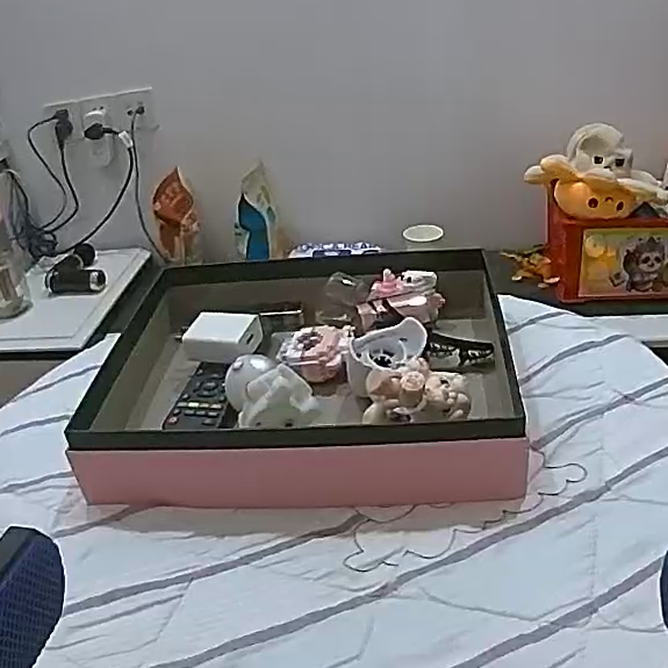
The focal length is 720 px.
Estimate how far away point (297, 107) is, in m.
1.337
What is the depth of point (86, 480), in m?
0.430
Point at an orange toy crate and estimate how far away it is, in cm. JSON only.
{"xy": [639, 246], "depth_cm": 117.0}
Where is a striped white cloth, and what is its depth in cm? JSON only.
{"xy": [325, 653], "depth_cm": 33.1}
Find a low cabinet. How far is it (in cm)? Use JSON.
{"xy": [47, 316], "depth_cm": 127.9}
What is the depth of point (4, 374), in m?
1.232
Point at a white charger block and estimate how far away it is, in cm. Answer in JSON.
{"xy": [221, 337], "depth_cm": 52.6}
